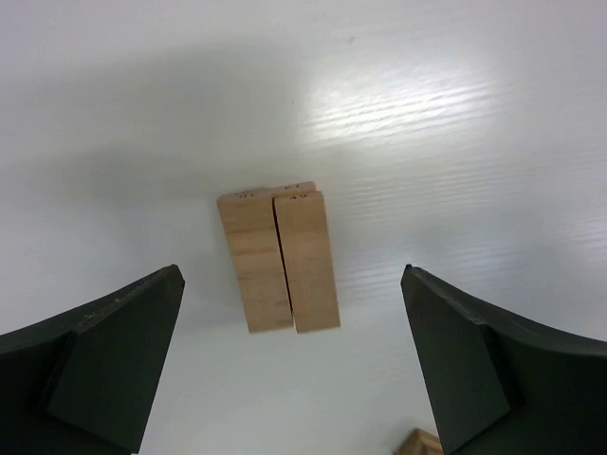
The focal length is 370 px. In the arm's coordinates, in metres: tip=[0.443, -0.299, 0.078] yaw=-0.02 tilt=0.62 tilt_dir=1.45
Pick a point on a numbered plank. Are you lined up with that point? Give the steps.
Numbered plank: at (300, 212)
Where the gripper would land if it went straight down: (287, 240)
Offset right in the picture ≈ 0.007 m
Offset up in the picture ≈ 0.015 m
Picture right, in the arm's axes = (cos(yaw), sin(yaw)) = (cos(-0.02), sin(-0.02)) = (1.000, -0.020)
Picture up, in the arm's axes = (-sin(yaw), cos(yaw)) = (0.020, 1.000)
Move = offset right · picture right + offset up · picture up = 0.007 · (1.000, -0.020) + 0.015 · (0.020, 1.000) = (0.007, 0.015) m
Target = tip + move = (0.443, -0.299) + (0.007, 0.015) = (0.450, -0.284) m
Length of the move = √(0.007² + 0.015²) = 0.017 m
Lined up (within 0.02 m)? 0.017 < 0.02, so yes
